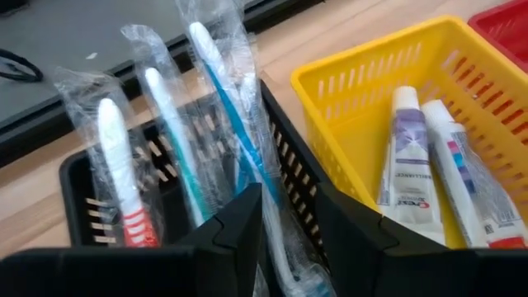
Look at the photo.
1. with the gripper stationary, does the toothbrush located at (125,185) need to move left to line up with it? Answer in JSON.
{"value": false}
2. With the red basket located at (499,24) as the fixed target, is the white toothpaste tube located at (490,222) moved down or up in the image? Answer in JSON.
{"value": "up"}
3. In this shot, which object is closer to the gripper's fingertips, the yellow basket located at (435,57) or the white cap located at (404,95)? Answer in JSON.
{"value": "white cap"}
